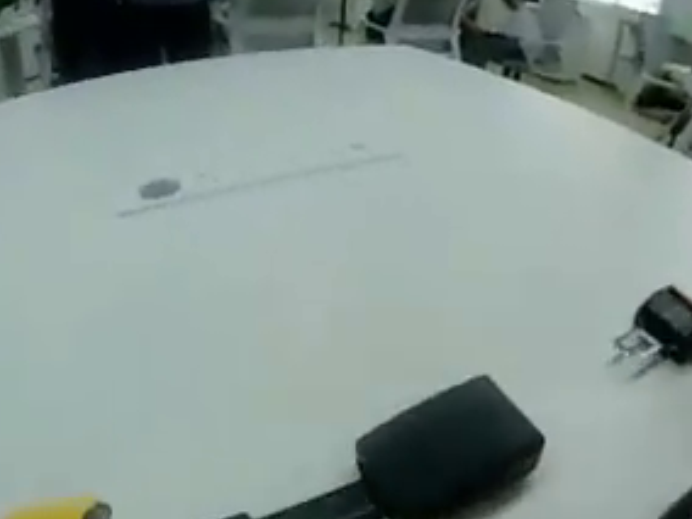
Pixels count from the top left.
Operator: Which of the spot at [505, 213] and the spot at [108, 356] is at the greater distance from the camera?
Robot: the spot at [505, 213]
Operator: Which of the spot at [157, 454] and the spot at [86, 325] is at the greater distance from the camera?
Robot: the spot at [86, 325]
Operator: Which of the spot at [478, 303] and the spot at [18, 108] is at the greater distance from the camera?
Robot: the spot at [18, 108]
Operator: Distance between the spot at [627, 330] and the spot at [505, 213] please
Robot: 17.0 centimetres
